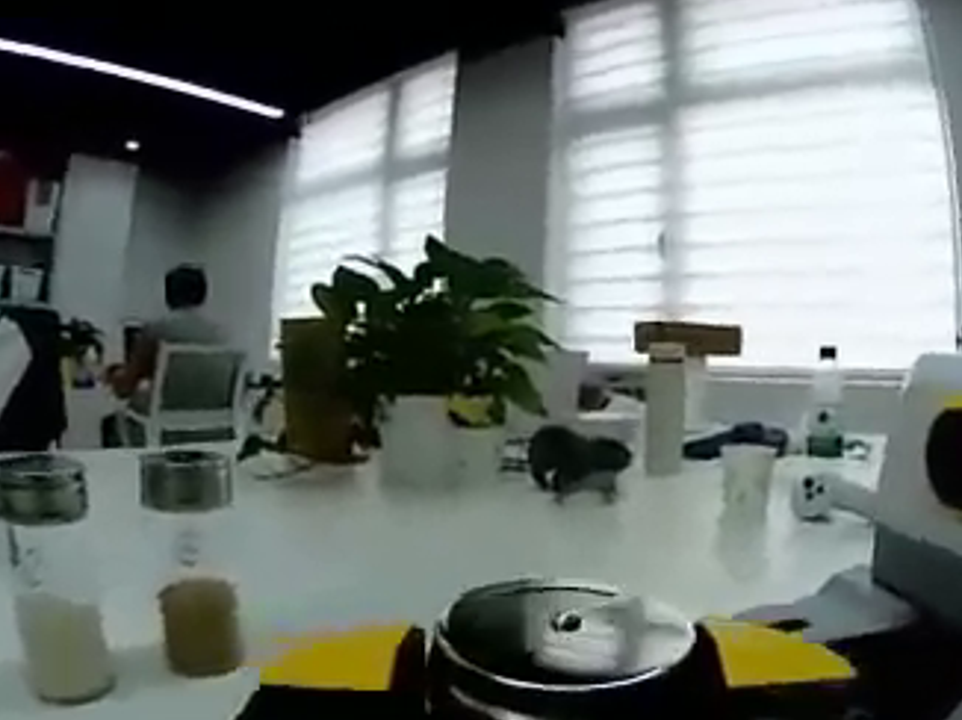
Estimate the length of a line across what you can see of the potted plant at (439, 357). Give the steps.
Physical size: about 31.7 cm
Edge pixels: (345, 390), (538, 324)
Apparent size = sqrt((538 - 345)^2 + (390 - 324)^2) = 204 px
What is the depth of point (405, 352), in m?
0.89
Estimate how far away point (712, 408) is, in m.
2.28
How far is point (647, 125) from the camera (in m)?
2.53
